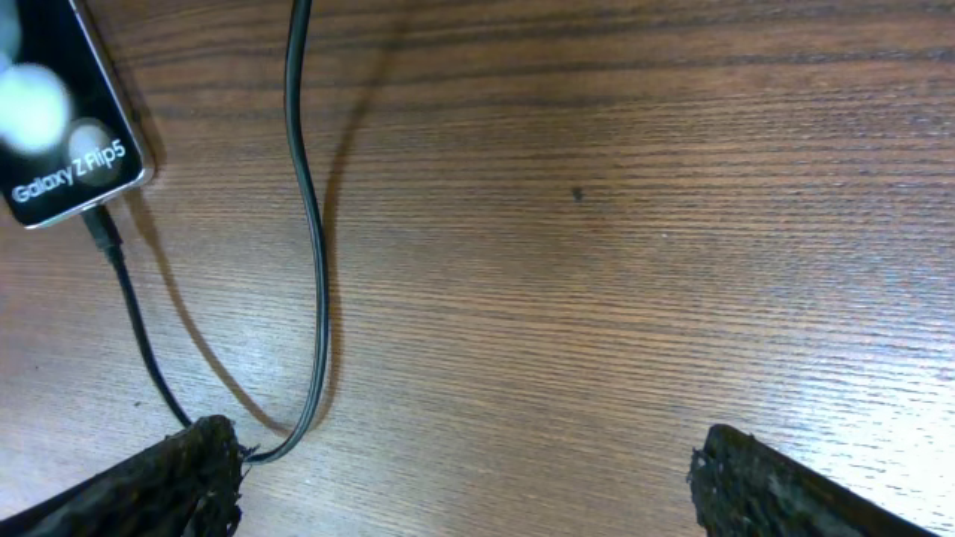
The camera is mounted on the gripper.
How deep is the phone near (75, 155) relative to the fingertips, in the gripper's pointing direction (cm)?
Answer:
13.8 cm
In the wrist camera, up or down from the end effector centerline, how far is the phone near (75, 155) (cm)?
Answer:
2.8 cm up
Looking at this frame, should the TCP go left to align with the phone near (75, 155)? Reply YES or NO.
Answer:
YES
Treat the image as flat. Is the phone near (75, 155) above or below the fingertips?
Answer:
above
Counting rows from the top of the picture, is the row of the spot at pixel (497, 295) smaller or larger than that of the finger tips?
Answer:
smaller
